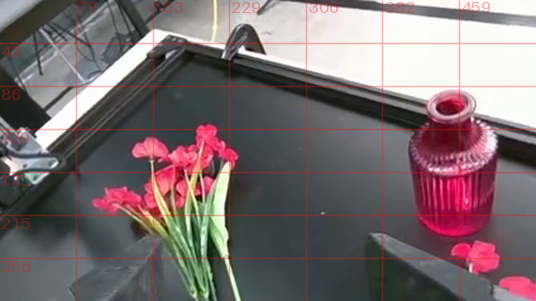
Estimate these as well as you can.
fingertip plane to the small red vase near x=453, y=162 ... 17.8 centimeters.
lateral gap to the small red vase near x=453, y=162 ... Right by 14.4 centimeters.
